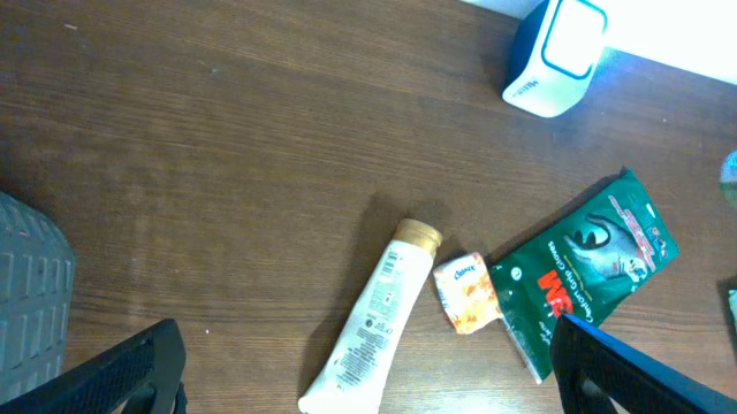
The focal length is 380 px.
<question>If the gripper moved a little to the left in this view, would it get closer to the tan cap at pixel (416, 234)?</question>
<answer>no</answer>
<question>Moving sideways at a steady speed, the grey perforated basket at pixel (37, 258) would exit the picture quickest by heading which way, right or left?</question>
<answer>left</answer>
